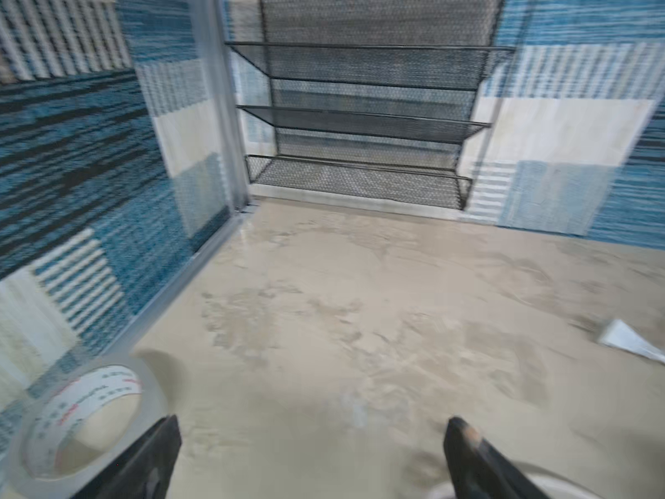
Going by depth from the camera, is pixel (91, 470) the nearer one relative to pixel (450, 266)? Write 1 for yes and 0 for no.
1
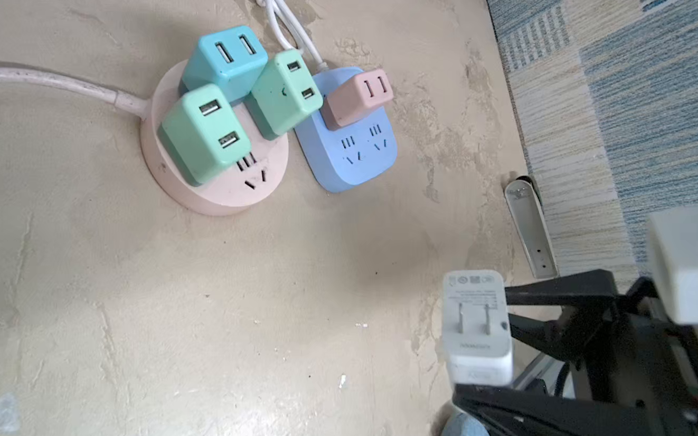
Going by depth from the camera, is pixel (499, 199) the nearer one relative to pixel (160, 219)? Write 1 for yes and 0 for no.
0
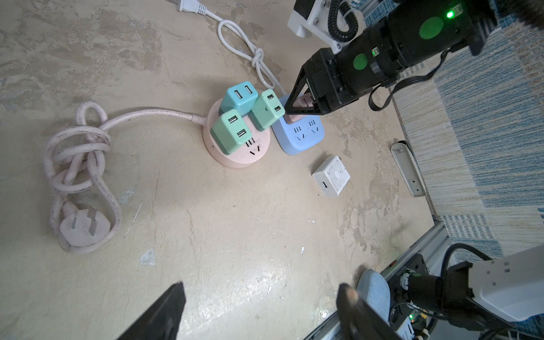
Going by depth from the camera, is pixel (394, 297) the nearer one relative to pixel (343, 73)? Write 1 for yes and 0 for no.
0
